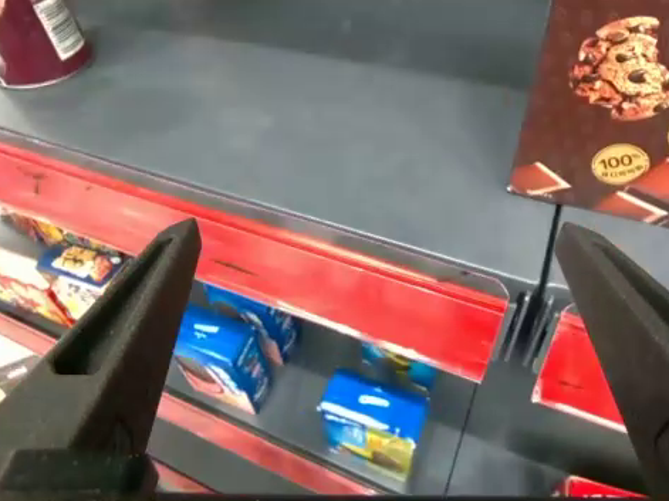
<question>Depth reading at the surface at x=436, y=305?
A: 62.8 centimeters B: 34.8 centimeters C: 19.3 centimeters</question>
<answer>C</answer>
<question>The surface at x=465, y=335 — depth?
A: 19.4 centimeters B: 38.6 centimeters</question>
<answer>A</answer>
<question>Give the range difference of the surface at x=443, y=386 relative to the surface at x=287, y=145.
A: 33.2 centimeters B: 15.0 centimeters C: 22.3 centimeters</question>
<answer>A</answer>
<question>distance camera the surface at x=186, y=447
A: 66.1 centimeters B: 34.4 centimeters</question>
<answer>A</answer>
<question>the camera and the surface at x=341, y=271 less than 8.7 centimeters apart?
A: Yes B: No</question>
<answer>B</answer>
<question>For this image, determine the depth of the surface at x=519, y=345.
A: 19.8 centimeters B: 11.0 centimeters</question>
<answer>A</answer>
